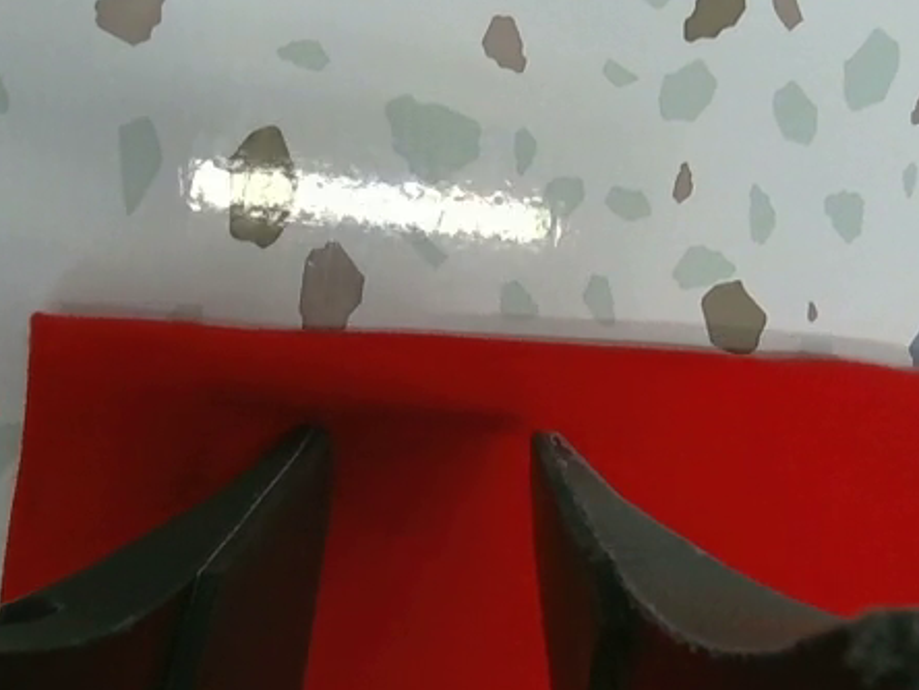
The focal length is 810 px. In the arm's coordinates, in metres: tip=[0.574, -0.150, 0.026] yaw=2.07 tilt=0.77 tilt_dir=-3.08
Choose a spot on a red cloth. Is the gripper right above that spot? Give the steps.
Red cloth: pixel (860, 485)
Where the gripper would land: (409, 430)
Offset right in the picture ≈ 0.122 m
Offset up in the picture ≈ -0.029 m
Picture right, in the arm's axes = (cos(yaw), sin(yaw)) = (cos(2.07), sin(2.07)) = (-0.479, 0.878)
Picture up, in the arm's axes = (-sin(yaw), cos(yaw)) = (-0.878, -0.479)
Move = offset right × picture right + offset up × picture up = 0.122 × (-0.479, 0.878) + (-0.029) × (-0.878, -0.479) = (-0.033, 0.121) m
New position = tip + move = (0.574, -0.150) + (-0.033, 0.121) = (0.541, -0.029) m
Length of the move = √((-0.033)² + 0.121²) = 0.125 m
Lined up (within 0.02 m)? 0.125 ≥ 0.02, so no
